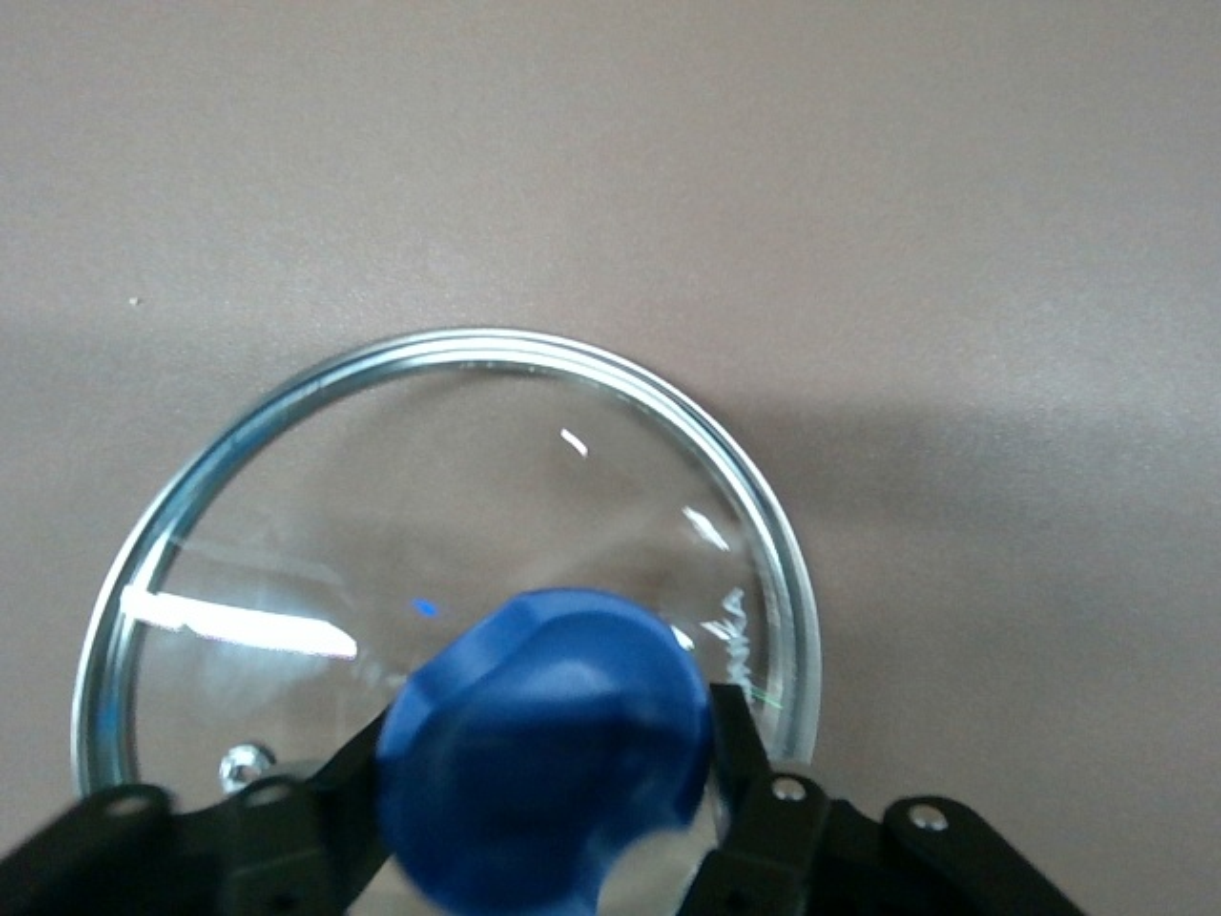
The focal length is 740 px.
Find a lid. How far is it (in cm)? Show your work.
Position in the image: (426, 478)
Endpoints: (103, 587), (789, 530)
Size in the image = sqrt((789 - 103)**2 + (587 - 530)**2) = 688 px
True size ~ 19.4 cm
Depth = focal length * true size / size in the image = 740 * 19.4 / 688 = 20.9 cm
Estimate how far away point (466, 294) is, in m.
0.204
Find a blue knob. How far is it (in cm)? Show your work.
Position in the image: (548, 743)
Endpoints: (412, 879), (672, 635)
Size in the image = sqrt((672 - 412)**2 + (879 - 635)**2) = 357 px
True size ~ 5.8 cm
Depth = focal length * true size / size in the image = 740 * 5.8 / 357 = 12.0 cm
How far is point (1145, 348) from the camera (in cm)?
20.6
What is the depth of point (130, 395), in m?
0.207
